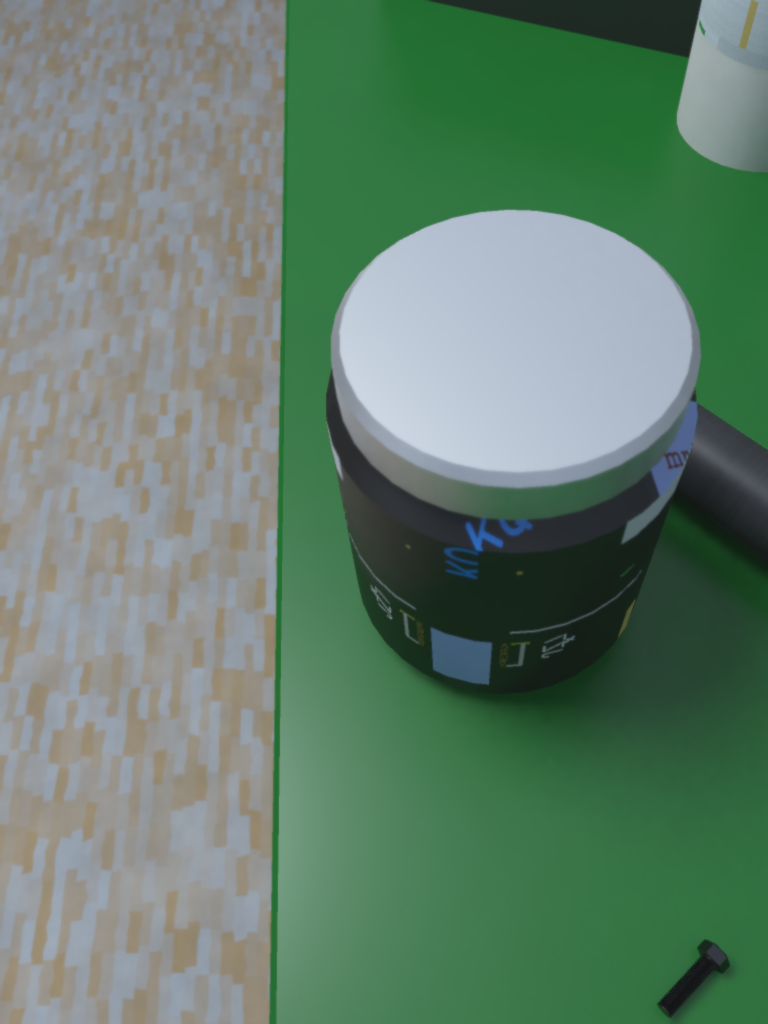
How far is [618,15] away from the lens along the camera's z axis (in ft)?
1.278

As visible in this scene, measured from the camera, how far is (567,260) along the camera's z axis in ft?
0.633

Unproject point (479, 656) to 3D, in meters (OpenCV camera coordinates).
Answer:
(0.023, 0.034, 0.224)

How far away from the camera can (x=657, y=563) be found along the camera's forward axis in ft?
0.874

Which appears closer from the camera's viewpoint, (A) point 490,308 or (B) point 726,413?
(A) point 490,308

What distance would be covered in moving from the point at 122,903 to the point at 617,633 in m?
0.917

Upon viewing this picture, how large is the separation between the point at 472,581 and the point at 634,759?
0.080 meters

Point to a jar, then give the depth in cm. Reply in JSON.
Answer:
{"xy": [509, 441], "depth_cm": 17.0}

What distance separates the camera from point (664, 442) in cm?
17.5

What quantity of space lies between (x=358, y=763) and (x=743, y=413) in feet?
0.526

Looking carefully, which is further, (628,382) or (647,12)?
(647,12)

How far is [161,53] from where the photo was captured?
1.837m

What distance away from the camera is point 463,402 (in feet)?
0.574

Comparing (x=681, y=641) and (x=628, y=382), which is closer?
(x=628, y=382)

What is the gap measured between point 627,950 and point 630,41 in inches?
13.88

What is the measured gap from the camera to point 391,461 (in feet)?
0.577

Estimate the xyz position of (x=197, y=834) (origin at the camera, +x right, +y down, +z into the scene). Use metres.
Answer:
(-0.206, 0.356, 1.035)

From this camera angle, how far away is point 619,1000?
0.209 metres
